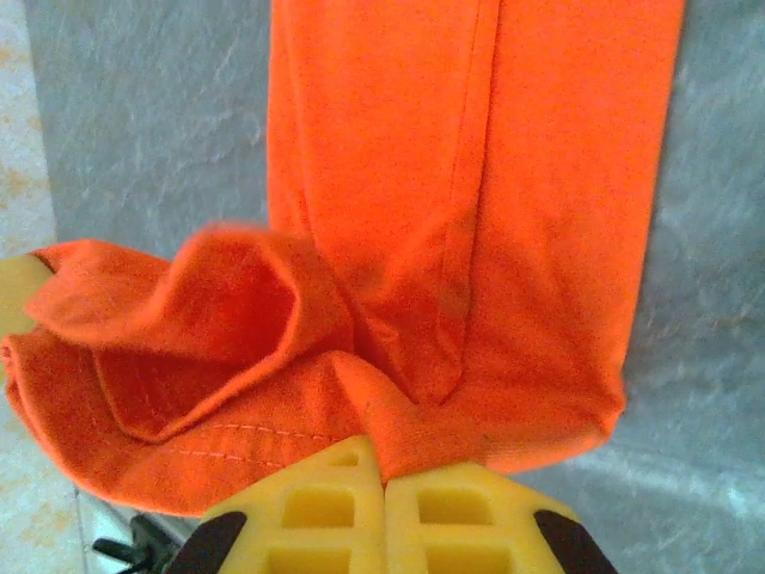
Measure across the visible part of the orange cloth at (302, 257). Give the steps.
Real size ≈ 18.9 cm
Opposite edges: (40, 257), (642, 257)
Apparent size = 642 − 40 = 602 px
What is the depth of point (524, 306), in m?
0.160
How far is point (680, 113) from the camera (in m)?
0.127
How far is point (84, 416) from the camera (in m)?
0.127
